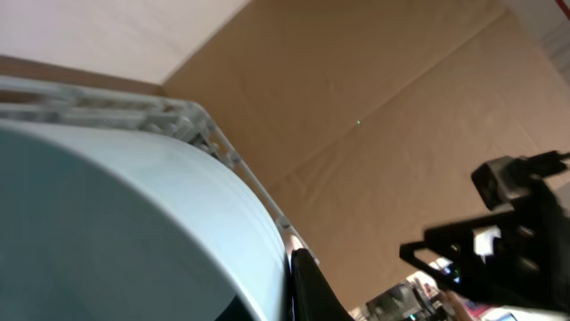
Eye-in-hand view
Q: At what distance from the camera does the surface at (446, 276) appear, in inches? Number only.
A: 10.8
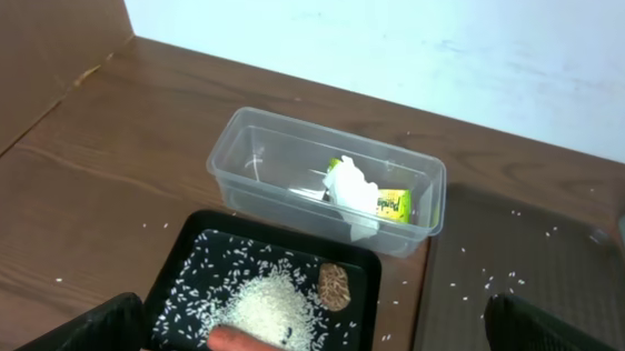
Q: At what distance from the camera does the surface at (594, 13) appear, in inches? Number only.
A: 20.8
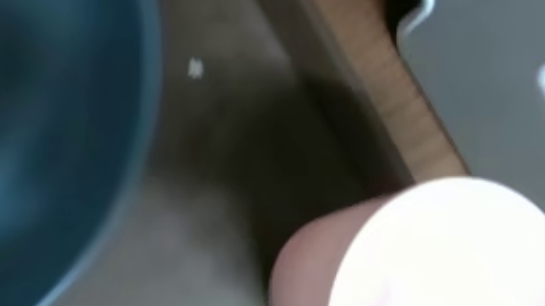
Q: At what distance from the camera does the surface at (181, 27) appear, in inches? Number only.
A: 9.1
